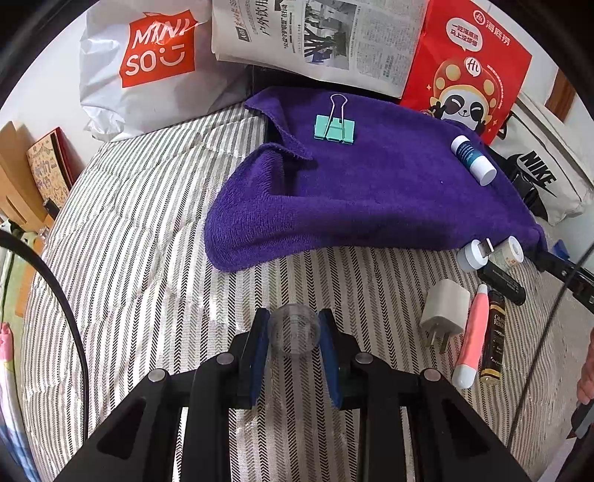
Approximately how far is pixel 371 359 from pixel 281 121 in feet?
0.649

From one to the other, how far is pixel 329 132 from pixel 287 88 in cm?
8.6

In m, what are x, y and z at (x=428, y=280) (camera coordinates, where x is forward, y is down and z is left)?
(0.147, 0.018, -0.100)

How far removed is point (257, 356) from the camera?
0.264 feet

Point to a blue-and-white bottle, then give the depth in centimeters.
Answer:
(473, 160), 21.8 centimeters

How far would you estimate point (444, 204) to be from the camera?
0.188 m

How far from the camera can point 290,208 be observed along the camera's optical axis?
11.9 cm

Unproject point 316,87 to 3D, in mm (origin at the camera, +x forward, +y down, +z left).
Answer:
(224, -210, -29)

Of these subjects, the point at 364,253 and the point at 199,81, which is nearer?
the point at 364,253

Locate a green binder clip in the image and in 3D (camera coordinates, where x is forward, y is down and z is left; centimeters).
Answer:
[335, 126], at (20.8, -13.6, -4.4)

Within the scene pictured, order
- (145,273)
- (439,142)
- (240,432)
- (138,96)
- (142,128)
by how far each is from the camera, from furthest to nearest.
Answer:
1. (439,142)
2. (142,128)
3. (138,96)
4. (145,273)
5. (240,432)

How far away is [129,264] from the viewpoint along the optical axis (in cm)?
13.4

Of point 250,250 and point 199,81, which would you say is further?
point 199,81

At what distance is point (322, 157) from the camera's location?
198 millimetres

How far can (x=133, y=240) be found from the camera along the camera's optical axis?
144mm

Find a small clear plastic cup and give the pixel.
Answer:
(294, 328)

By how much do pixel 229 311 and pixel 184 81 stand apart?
239 mm

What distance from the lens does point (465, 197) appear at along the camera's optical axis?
0.202 meters

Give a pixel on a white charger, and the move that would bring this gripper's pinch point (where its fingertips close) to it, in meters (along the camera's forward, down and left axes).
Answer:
[443,308], offset (-0.018, -0.004, -0.090)

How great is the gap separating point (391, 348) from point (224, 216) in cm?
12.6

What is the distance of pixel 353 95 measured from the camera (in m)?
0.230

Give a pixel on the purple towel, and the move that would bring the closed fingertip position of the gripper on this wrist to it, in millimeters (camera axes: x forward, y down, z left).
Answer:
(371, 193), offset (50, -89, -66)

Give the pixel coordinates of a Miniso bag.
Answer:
(148, 63)
